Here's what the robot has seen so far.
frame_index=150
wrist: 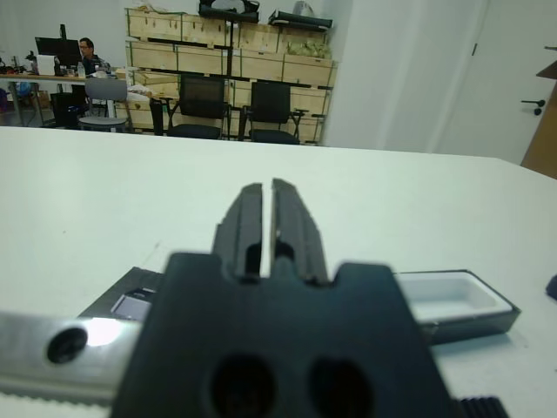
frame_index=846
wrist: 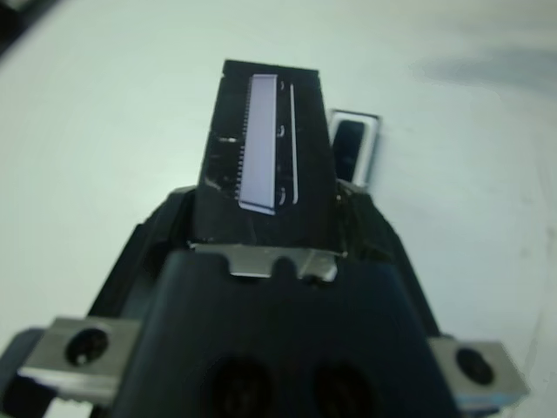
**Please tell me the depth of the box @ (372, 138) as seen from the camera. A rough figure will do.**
26 centimetres.

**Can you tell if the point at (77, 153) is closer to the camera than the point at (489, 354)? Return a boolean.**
False

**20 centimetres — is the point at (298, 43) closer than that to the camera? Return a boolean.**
False

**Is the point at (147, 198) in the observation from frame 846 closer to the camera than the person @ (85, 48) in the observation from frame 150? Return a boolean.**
True

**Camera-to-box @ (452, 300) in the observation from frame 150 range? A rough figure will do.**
22 centimetres.

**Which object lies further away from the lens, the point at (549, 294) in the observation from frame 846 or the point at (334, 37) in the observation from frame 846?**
The point at (334, 37) in the observation from frame 846.

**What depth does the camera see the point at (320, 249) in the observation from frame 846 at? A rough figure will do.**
9 centimetres.

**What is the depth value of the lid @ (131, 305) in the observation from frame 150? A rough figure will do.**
15 centimetres.

